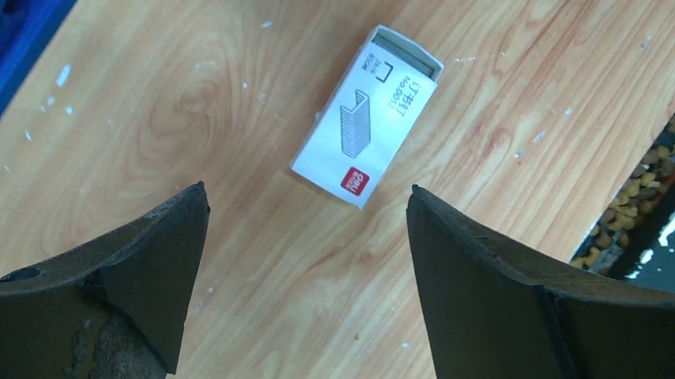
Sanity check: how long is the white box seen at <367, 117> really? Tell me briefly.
Somewhere around 0.063 metres.

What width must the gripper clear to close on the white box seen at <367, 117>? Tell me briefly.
About 0.030 metres.

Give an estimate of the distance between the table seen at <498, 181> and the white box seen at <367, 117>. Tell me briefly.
They're about 0.066 metres apart.

